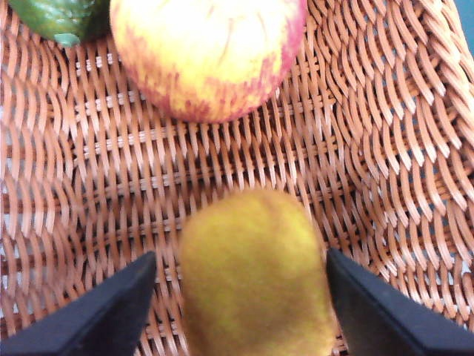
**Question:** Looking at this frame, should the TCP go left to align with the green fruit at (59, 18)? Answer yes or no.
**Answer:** Yes.

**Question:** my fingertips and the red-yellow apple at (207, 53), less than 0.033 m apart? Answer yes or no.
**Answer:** No.

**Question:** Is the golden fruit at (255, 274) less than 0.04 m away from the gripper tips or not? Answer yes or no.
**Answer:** Yes.

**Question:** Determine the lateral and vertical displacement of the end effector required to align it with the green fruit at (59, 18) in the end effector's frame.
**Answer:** Left 0.074 m / up 0.084 m.

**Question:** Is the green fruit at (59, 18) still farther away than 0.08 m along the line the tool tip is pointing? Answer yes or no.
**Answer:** No.

